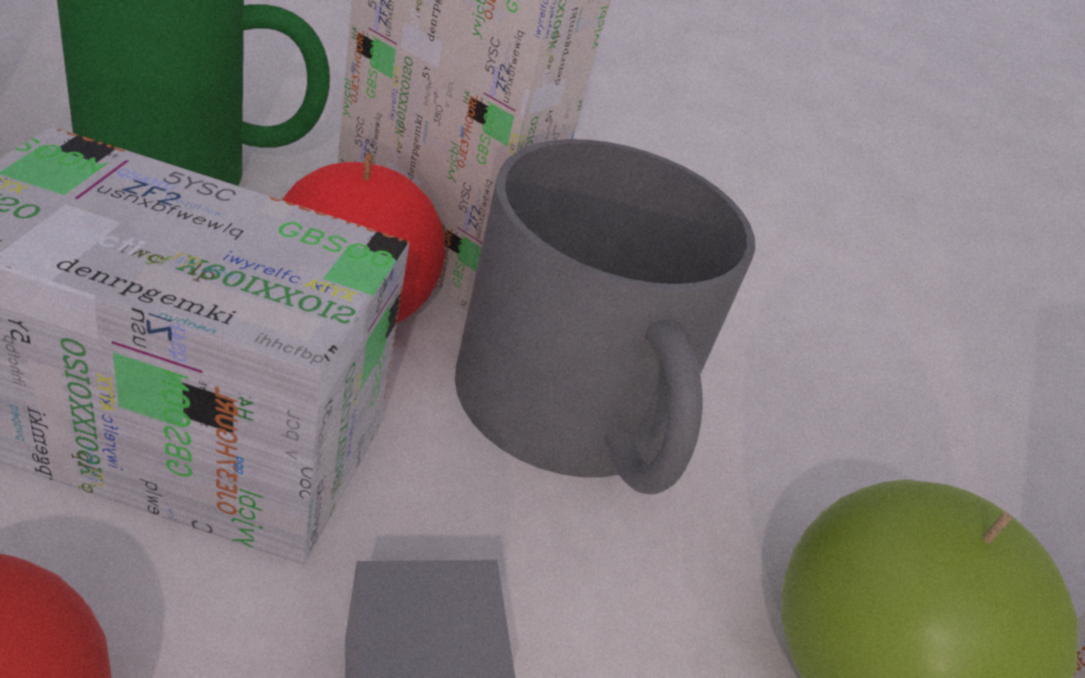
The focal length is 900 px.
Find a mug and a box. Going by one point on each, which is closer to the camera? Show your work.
Mug: pixel (179, 79), depth ≈ 35.6 cm
Box: pixel (188, 341), depth ≈ 22.7 cm
Depths: 22.7 < 35.6
Closer to the camera: box
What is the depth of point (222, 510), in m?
0.27
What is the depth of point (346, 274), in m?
0.25
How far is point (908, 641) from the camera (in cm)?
23.0
